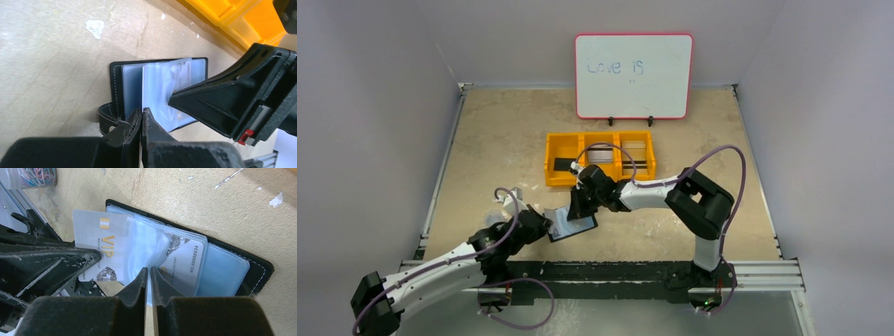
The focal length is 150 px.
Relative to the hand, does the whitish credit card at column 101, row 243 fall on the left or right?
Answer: left
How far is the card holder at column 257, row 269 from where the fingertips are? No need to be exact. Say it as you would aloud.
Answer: nine centimetres
